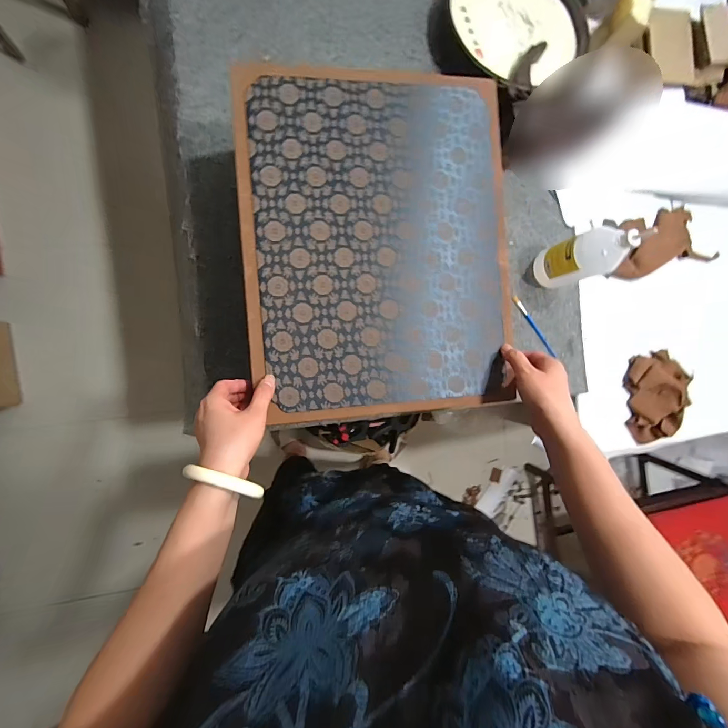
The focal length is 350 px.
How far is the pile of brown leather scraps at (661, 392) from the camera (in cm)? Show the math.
Edges: (659, 350), (658, 440)
Physical span ≈ 19.4 cm
Apparent span = √((659 − 658)² + (440 − 350)²) = 90 px
Depth = focal length × physical span / apparent span = 350 × 19.4 / 90 = 75.4 cm
